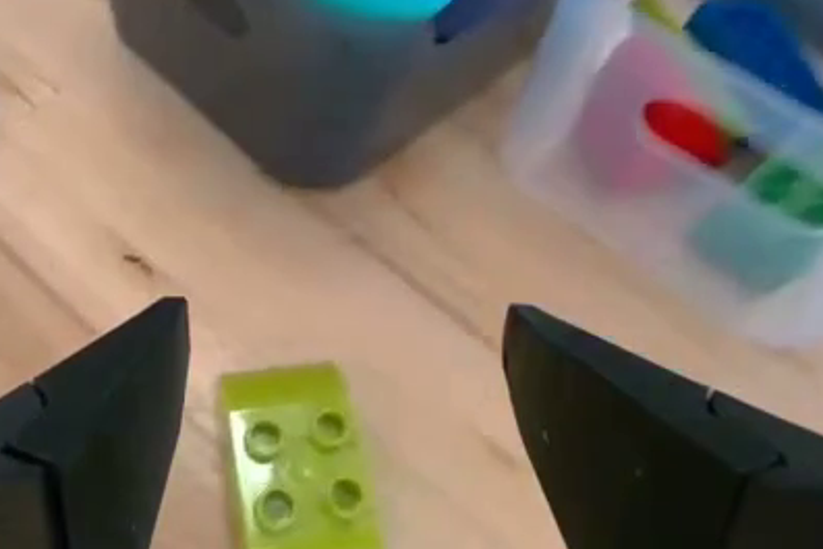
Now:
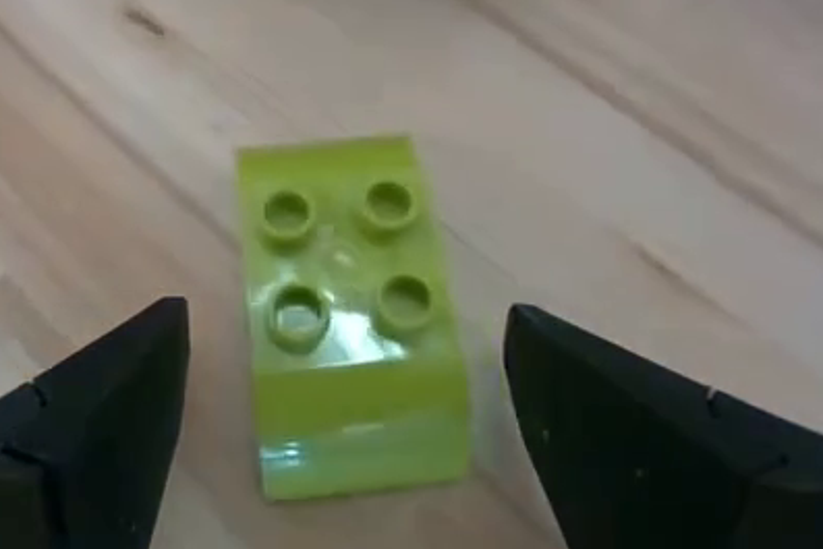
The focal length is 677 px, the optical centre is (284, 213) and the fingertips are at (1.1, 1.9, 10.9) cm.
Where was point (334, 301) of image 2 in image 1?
[301, 501]
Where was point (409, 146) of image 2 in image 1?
[337, 373]
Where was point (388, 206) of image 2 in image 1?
[330, 428]
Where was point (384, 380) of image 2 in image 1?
out of view
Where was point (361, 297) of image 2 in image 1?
[318, 496]
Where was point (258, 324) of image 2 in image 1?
[249, 516]
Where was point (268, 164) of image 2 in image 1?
[245, 390]
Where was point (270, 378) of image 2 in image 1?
out of view
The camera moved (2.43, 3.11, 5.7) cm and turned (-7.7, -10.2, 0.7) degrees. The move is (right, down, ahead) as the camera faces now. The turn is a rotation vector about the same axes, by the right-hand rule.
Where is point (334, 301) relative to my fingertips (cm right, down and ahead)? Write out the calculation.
Same point in image 1: (301, 501)
Lens distortion: small
Without the rotation = (301, 501) rotated by (7.7, 10.2, -0.7) degrees = (423, 402)
Disparity in y = 402 - 301 = 101 px
Pixels from centre = 402 - 213 = 189 px
Depth = (focal length * move down - pixels from centre * move ahead) / disparity = (677 * 3.11 - 189 * 5.7) / 101 = (2105.47 - 1077.3) / 101 = 1028.17 / 101 = 10.2 cm
Right of the camera = (x - centre x) * depth / focal length = (334 - 284) * 10.2 / 677 = 0.8 cm
Down from the camera = (y - centre y) * depth / focal length = (301 - 213) * 10.2 / 677 = 1.3 cm
From the fingertips = (right, down, depth) - fingertips = (0.8, 1.3, 10.2) - (1.1, 1.9, 10.9) = (-0.3, -0.6, -0.7) cm
Is that point where the fingertips would close? yes
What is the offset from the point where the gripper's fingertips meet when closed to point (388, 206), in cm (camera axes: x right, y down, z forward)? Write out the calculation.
Same point in image 1: (330, 428)
Lens distortion: small
Without the rotation = (330, 428) rotated by (7.7, 10.2, -0.7) degrees = (453, 334)
Disparity in y = 334 - 206 = 128 px
Pixels from centre = 334 - 213 = 121 px
Depth = (focal length * move down - pixels from centre * move ahead) / disparity = (677 * 3.11 - 121 * 5.7) / 128 = (2105.47 - 689.7) / 128 = 1415.77 / 128 = 11.1 cm
Right of the camera = (x - centre x) * depth / focal length = (388 - 284) * 11.1 / 677 = 1.7 cm
Down from the camera = (y - centre y) * depth / focal length = (206 - 213) * 11.1 / 677 = -0.1 cm
From the fingertips = (right, down, depth) - fingertips = (1.7, -0.1, 11.1) - (1.1, 1.9, 10.9) = (0.6, -2.0, 0.2) cm
Is that point where the fingertips would close? maybe
